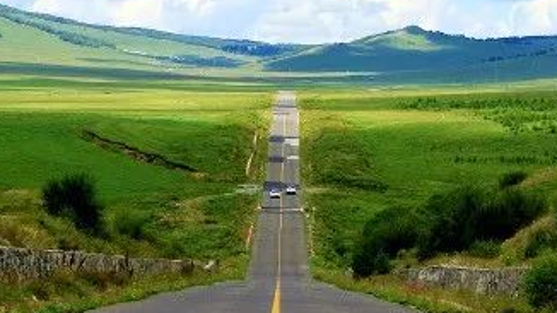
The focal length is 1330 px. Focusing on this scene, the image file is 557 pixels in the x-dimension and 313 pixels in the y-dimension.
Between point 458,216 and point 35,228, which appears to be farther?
point 458,216

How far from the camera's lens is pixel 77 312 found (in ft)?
102

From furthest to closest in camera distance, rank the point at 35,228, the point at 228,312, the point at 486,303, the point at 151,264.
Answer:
the point at 151,264 → the point at 35,228 → the point at 486,303 → the point at 228,312

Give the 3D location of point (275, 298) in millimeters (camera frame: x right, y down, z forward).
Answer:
(-84, 4578, 42959)

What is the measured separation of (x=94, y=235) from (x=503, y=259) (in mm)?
25841

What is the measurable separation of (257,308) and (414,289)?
2084 centimetres

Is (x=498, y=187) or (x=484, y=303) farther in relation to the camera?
(x=498, y=187)

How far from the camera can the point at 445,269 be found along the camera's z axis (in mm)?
53982

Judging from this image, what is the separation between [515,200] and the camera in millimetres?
68688

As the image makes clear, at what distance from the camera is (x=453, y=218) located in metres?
74.9

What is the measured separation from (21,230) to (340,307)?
10.8 metres

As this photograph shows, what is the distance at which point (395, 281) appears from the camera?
70627 mm

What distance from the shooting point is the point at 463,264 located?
60.1 metres

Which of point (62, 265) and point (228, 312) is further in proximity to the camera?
point (62, 265)

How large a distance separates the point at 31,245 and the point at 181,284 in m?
17.9

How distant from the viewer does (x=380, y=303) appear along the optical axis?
42.7m

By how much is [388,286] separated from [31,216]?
17.3 metres

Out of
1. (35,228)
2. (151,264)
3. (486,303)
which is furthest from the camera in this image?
(151,264)

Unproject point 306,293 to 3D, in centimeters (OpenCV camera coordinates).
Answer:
(109, 531, 5173)

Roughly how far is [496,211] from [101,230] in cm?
2404

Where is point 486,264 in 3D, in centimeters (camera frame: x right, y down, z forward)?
(871, 452, 5590)

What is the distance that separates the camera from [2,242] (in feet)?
117

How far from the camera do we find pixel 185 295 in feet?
152
